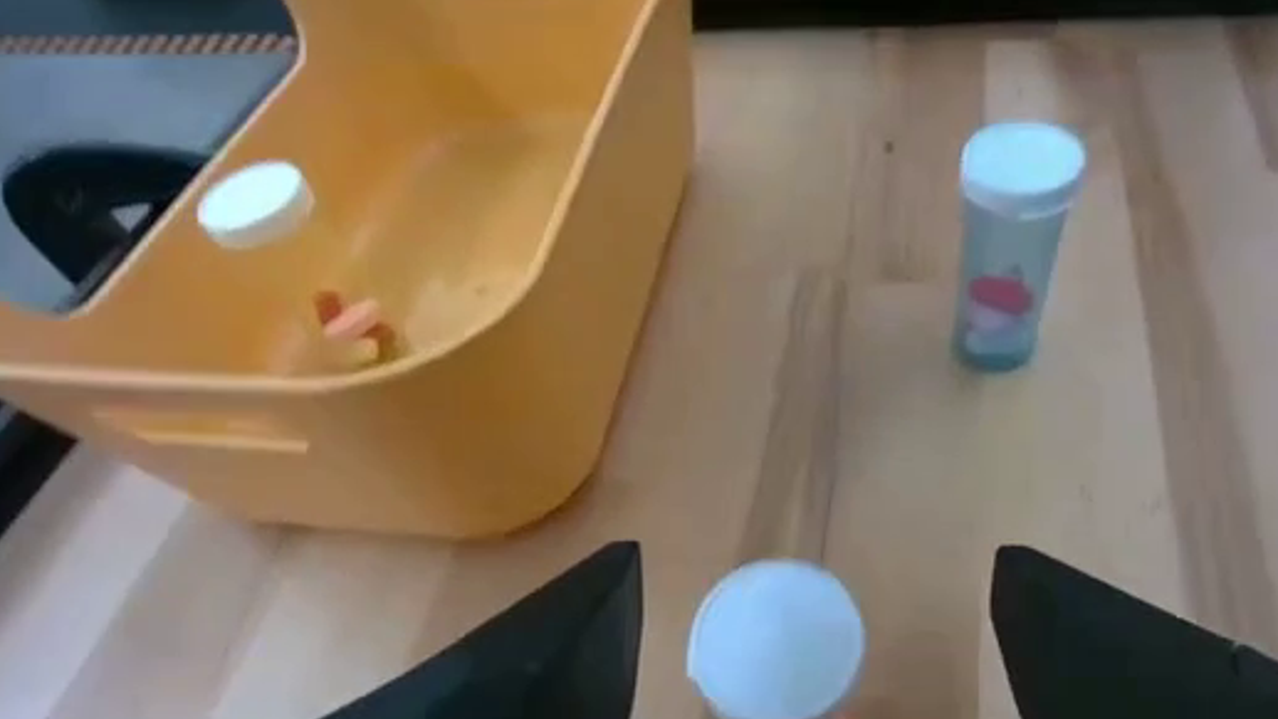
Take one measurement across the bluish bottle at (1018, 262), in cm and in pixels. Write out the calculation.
Actual span ~ 6.4 cm
Edges: (1014, 370), (1024, 123)
Span in the image = sqrt((1024 - 1014)**2 + (370 - 123)**2) = 247 px
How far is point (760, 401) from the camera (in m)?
0.222
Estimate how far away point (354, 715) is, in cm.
6.2
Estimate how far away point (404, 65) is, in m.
0.291
